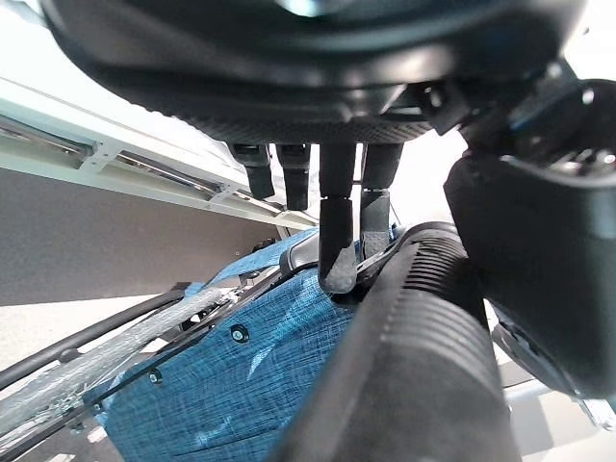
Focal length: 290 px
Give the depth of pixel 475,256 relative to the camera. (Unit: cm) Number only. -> 8.1
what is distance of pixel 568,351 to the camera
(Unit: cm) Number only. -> 7.4
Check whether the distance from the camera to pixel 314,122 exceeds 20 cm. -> no
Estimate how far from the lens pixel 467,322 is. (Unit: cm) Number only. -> 6.7
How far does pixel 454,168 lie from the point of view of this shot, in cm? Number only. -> 7.1
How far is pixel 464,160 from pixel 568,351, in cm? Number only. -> 5.6
